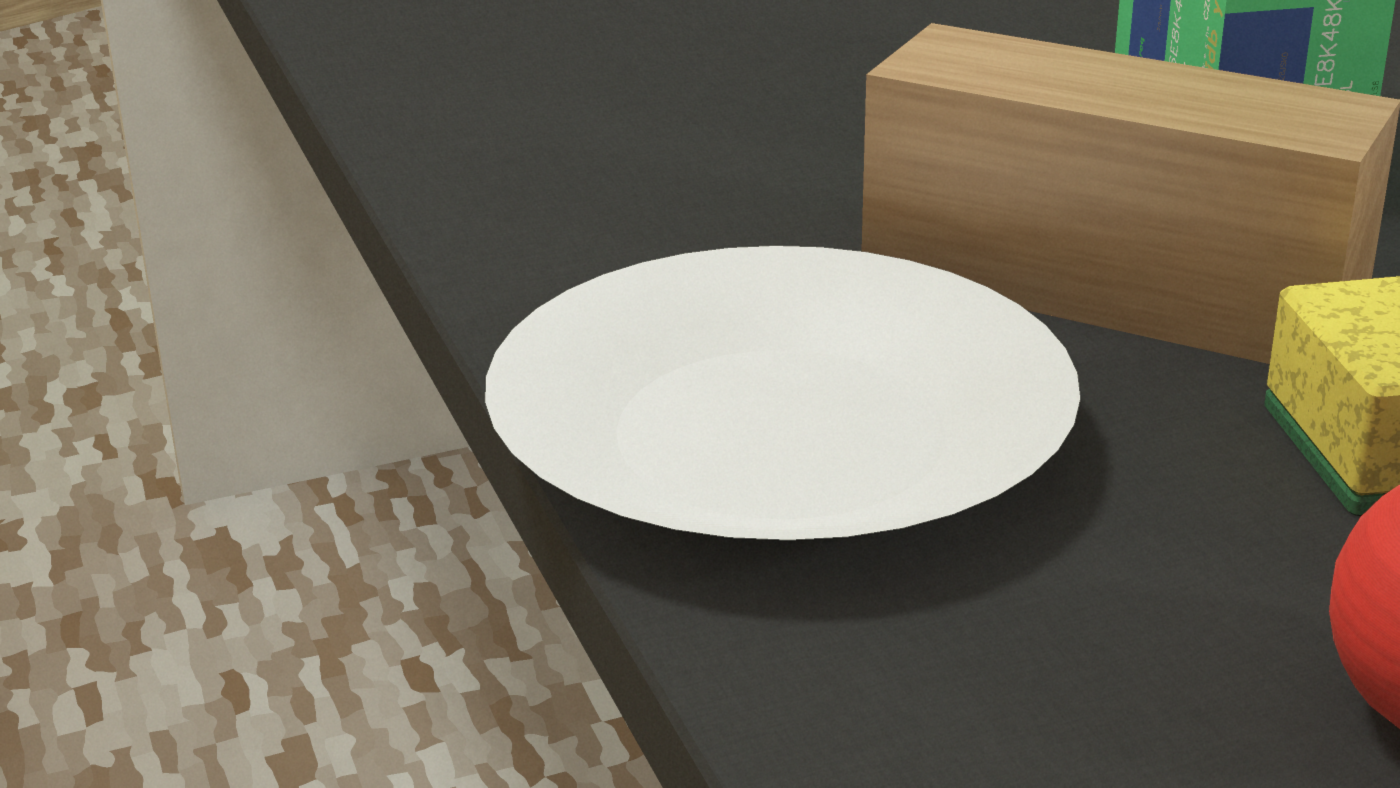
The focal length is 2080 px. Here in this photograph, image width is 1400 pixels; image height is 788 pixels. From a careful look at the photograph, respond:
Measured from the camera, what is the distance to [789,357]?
2.104ft

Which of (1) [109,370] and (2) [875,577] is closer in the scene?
(2) [875,577]

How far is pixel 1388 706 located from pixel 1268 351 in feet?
0.636

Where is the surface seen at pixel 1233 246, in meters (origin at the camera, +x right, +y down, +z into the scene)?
(0.162, -0.045, 0.630)

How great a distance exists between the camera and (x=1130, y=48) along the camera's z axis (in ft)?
2.554

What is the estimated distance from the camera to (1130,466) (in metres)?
0.591

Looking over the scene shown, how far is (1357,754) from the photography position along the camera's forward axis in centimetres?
48.1

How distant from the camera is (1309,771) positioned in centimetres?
47.6

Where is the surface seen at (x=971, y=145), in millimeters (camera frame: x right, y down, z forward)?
(86, -79, 658)

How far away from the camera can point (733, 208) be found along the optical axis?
0.747m

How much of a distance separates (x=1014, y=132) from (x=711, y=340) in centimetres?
11.5

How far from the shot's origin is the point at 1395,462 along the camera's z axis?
1.834 feet

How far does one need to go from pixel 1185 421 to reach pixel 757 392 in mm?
127

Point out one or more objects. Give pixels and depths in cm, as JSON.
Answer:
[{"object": "plate", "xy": [782, 392], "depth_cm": 62.3}]

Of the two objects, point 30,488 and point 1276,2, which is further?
point 30,488

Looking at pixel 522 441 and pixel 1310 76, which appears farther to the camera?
pixel 1310 76

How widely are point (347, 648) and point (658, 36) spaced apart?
87.2 centimetres

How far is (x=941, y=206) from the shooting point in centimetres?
67.3
